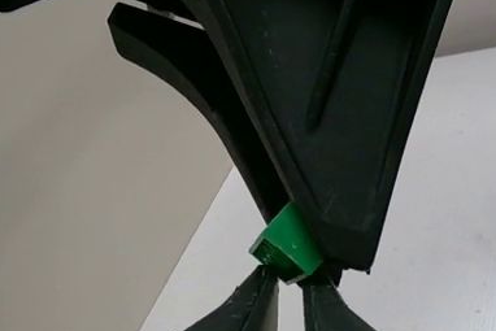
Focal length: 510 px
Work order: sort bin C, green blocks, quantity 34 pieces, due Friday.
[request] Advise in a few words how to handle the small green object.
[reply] Grip it securely by its sides
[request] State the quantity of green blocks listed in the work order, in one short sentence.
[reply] The work order lists 34 pieces.
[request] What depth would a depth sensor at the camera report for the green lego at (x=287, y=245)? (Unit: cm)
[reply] 13 cm
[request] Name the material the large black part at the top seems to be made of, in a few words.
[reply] Hard plastic
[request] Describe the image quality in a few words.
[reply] Slightly soft and grainy
